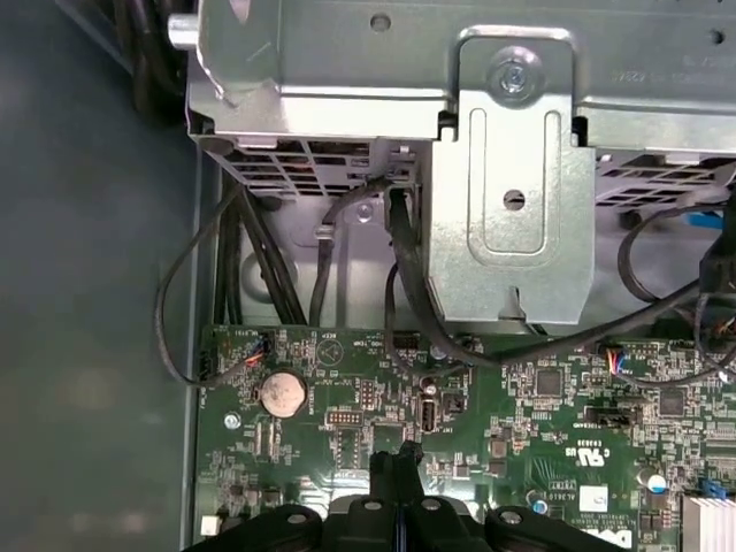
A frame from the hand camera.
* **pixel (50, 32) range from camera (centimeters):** 11.4
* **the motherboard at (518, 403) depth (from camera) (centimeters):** 21.4
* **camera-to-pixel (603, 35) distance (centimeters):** 13.4
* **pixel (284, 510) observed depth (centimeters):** 10.0
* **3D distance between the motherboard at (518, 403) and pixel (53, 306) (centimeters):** 18.7
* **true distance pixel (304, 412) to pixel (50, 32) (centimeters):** 16.7
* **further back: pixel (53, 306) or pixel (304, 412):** pixel (304, 412)
